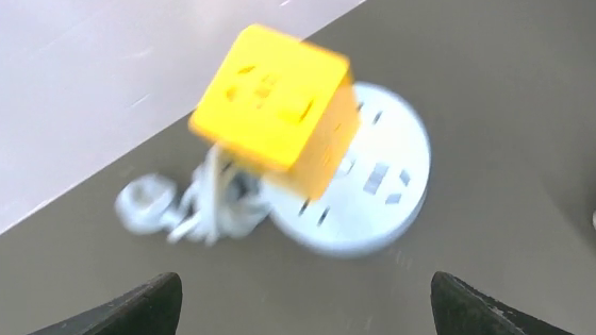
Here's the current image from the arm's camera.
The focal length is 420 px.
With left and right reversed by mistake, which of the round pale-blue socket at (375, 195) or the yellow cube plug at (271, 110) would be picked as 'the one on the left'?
The round pale-blue socket
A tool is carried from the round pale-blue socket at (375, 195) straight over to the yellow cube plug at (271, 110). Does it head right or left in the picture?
Left
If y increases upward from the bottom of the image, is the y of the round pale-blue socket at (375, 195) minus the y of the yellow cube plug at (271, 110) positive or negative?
Negative
